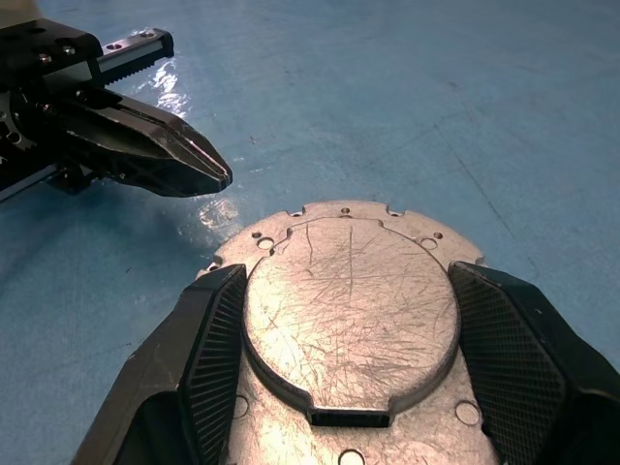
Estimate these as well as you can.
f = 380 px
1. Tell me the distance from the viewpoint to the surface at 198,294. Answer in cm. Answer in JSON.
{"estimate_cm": 8.5}
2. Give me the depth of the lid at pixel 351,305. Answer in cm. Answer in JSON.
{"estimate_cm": 9.4}
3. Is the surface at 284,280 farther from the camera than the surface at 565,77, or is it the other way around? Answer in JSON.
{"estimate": "surface at 565,77"}
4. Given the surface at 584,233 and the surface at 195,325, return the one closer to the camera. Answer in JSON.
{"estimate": "surface at 195,325"}
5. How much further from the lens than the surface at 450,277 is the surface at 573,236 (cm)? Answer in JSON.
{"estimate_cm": 8.3}
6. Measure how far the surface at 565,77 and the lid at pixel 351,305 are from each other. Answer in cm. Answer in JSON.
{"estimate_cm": 30.3}
